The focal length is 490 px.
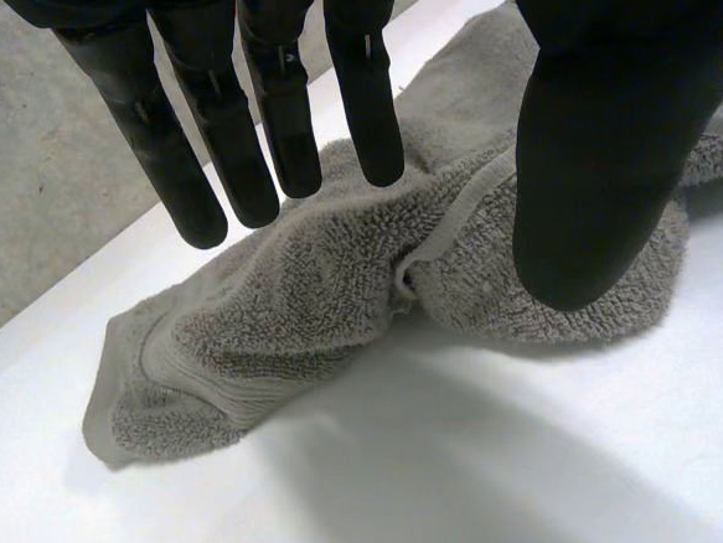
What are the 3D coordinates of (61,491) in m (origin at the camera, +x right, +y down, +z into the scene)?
(-0.170, 0.125, 0.271)

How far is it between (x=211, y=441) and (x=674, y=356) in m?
0.204

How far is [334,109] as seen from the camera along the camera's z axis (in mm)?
572

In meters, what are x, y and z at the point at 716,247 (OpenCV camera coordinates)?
(0.136, -0.009, 0.187)

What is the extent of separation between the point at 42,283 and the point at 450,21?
0.618m

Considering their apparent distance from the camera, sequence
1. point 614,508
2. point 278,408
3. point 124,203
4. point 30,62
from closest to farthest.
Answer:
point 614,508, point 278,408, point 30,62, point 124,203

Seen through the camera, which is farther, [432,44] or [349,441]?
[432,44]

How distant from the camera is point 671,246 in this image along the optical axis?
6.83 inches

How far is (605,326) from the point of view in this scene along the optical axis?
176 millimetres

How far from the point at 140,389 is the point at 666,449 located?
9.19 inches

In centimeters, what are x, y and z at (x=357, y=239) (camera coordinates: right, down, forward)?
(-0.2, -1.2, 18.9)

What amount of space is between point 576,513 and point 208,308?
0.531 ft

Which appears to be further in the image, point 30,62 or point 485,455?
point 30,62

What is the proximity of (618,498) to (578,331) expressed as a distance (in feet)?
0.191

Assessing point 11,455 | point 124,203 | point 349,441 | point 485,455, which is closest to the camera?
point 485,455

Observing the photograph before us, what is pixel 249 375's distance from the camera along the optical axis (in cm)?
22.0

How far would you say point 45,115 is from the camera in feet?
1.892

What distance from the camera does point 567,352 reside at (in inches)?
7.29

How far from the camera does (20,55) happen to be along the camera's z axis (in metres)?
0.550

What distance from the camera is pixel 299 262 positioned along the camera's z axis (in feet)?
0.649

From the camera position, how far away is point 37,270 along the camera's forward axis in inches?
24.02

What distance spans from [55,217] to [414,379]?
1.913 feet
